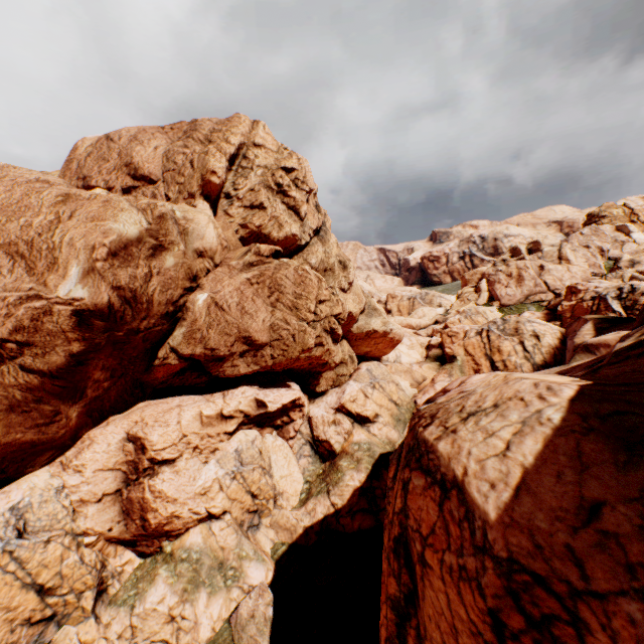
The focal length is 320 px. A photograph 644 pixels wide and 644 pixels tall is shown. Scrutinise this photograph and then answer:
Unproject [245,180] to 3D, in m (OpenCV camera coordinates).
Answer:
(-6.55, -12.03, 27.41)

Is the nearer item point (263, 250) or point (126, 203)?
point (126, 203)

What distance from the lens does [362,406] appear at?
96.3 feet

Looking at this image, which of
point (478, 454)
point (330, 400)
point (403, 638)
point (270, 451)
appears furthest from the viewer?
point (330, 400)

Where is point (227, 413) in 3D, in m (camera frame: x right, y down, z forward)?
(-6.63, 6.42, 22.70)

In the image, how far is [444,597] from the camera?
25.8 ft

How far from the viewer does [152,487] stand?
18.7 metres

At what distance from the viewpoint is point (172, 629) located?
17.2 meters

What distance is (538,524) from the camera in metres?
6.41

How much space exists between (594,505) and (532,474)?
1249 millimetres

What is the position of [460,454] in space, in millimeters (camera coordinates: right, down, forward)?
(3787, 3621, 8812)

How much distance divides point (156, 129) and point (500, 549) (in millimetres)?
36286

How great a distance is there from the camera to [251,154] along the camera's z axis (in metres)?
27.9

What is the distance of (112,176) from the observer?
84.3ft

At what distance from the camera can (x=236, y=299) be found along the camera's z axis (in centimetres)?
2297

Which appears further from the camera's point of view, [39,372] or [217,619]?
[217,619]

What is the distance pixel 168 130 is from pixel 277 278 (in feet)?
59.0

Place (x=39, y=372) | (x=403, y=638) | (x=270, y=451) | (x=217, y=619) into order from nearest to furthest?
(x=403, y=638) < (x=39, y=372) < (x=217, y=619) < (x=270, y=451)

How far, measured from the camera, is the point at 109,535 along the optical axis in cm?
1816

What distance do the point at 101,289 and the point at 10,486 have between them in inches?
443

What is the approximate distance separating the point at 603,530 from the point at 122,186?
32541mm

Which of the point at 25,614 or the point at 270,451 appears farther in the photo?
the point at 270,451

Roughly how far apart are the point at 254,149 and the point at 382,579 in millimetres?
30891
